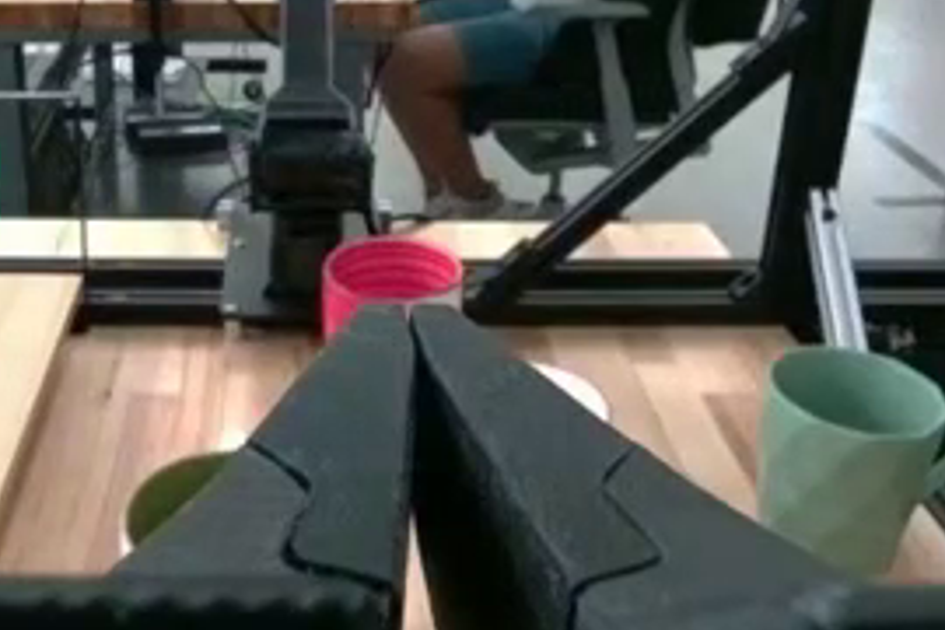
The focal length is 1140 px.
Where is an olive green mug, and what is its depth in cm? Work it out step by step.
Pixel: (841, 488)
Endpoints: (768, 392), (915, 504)
Span in the image = sqrt((915 - 768)^2 + (504 - 392)^2) = 185 px
Actual span ≈ 9.0 cm
Distance from the camera = focal length * actual span / span in the image = 1140 * 9.0 / 185 = 55.5 cm
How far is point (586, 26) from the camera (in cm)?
223.8
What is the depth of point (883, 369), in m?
0.61
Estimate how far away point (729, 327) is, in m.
0.85
